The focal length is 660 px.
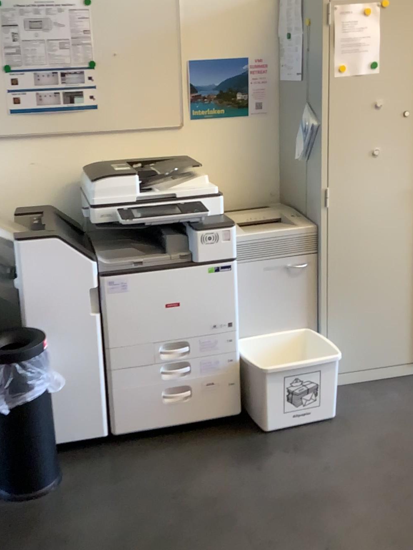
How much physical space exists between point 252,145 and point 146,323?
1.18m

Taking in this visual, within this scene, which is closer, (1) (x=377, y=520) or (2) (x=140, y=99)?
(1) (x=377, y=520)

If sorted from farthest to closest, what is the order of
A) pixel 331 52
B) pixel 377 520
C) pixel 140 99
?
pixel 140 99 > pixel 331 52 > pixel 377 520

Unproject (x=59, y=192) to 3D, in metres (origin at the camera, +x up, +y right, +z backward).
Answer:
(0.41, -0.73, -3.21)

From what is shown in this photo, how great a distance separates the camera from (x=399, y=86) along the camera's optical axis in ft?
9.71

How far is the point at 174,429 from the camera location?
296cm

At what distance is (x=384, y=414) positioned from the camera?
3.06 metres

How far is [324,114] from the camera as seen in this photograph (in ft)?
9.52

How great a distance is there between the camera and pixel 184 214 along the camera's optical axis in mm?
2784

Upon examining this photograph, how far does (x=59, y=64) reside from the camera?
119 inches

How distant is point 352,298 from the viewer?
3242 millimetres

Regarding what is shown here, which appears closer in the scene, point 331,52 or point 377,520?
point 377,520

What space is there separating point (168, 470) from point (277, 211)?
1.41 metres

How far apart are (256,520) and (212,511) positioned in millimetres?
162

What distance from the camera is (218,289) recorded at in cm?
282

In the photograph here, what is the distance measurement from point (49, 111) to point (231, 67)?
0.92m

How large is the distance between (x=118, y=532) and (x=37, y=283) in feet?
3.18

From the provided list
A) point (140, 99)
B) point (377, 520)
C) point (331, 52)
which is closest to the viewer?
point (377, 520)

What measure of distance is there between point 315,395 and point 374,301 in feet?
1.96

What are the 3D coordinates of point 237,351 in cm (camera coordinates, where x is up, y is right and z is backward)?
(-34, 13, -295)

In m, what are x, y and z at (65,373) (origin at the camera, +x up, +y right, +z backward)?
(-0.41, -0.59, -2.76)

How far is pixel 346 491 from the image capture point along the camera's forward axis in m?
2.55
